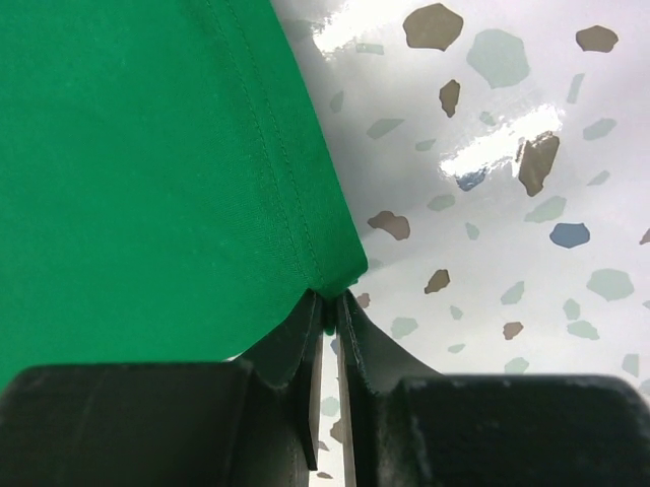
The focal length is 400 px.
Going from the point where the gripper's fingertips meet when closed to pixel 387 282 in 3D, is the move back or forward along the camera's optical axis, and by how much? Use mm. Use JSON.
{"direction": "forward", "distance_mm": 45}

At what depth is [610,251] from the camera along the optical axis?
17.0cm

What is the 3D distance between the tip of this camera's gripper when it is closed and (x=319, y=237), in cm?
2.5

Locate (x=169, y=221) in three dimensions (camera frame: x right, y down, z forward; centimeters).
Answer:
(-7.7, -1.3, 18.7)

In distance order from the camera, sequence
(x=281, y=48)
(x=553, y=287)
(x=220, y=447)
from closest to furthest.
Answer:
1. (x=220, y=447)
2. (x=281, y=48)
3. (x=553, y=287)

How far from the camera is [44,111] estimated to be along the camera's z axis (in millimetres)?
177

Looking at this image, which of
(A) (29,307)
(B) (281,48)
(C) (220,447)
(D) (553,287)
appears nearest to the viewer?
(C) (220,447)

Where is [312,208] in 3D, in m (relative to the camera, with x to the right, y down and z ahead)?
(-0.008, -0.016, 0.159)

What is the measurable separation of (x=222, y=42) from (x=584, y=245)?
17.2 centimetres

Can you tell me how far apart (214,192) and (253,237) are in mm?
26

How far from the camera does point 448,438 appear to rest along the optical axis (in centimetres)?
3.0

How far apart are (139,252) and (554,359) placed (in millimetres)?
212

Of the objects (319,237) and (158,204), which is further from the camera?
(158,204)

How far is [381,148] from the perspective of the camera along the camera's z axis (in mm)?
169

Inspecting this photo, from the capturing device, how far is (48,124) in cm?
17.9

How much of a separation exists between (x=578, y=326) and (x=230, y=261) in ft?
0.549

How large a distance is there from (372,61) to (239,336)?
5.56 inches

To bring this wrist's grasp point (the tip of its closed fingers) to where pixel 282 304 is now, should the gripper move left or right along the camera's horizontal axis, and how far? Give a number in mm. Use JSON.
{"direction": "left", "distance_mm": 22}

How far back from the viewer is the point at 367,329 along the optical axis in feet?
0.334

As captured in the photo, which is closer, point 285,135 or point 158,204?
point 285,135

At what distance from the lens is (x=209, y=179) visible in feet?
0.578

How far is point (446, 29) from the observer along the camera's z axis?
147 mm

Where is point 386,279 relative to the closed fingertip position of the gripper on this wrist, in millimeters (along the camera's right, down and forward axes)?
(27, -4, 44)

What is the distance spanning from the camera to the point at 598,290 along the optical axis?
0.178m

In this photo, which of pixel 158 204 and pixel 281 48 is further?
pixel 158 204

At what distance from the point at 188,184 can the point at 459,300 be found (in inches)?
5.41

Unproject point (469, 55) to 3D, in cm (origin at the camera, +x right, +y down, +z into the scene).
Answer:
(5.1, -7.3, 14.9)
